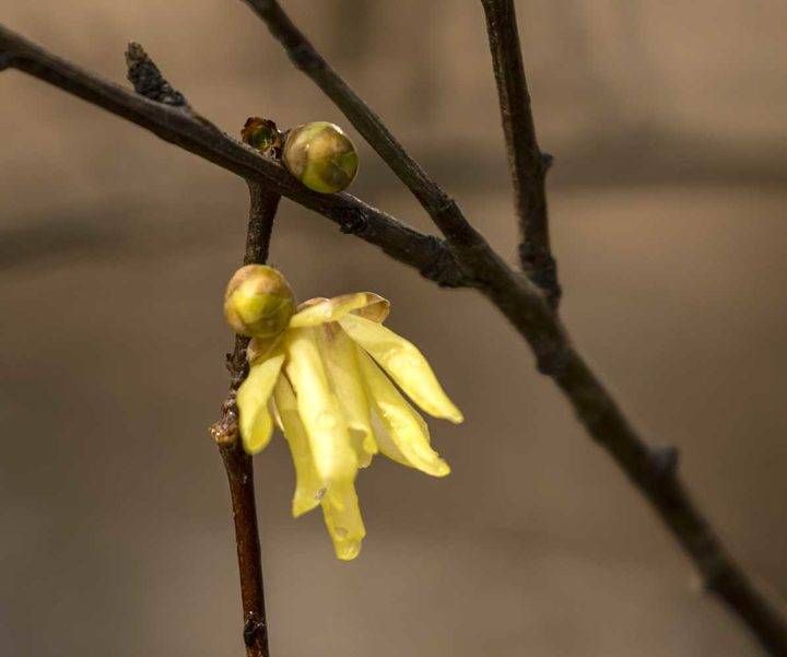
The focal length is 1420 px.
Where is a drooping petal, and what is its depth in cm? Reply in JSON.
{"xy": [319, 408], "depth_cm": 13.5}
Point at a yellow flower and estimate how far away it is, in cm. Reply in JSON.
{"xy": [335, 397], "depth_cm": 13.9}
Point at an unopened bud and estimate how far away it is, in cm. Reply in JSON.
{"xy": [320, 156], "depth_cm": 12.8}
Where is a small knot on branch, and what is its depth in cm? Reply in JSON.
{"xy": [150, 78], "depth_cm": 12.4}
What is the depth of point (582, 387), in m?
0.133
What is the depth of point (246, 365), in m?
0.140
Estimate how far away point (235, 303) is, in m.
0.133
